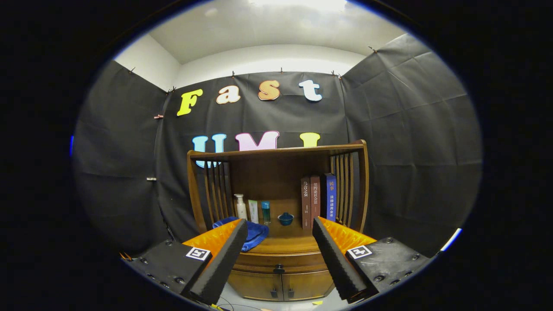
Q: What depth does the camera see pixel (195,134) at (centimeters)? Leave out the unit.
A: 109.3
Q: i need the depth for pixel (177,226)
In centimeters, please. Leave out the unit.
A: 97.8
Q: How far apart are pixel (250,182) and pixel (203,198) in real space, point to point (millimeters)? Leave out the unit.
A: 563
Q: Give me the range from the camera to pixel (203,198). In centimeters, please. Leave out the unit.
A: 97.9
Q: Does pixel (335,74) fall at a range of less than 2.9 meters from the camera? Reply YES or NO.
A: YES
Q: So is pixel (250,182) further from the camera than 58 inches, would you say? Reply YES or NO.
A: NO
